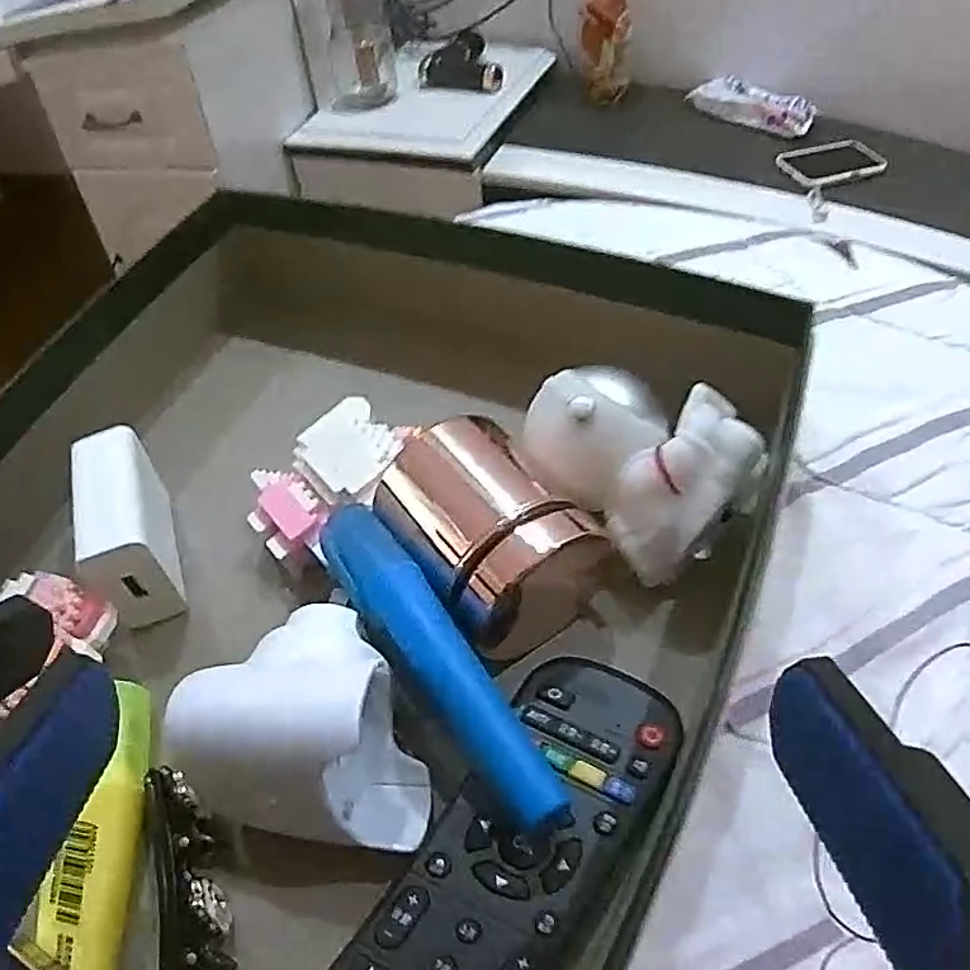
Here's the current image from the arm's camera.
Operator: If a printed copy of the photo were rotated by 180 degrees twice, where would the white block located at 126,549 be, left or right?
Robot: Left.
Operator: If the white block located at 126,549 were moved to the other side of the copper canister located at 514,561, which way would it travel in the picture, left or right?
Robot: Right.
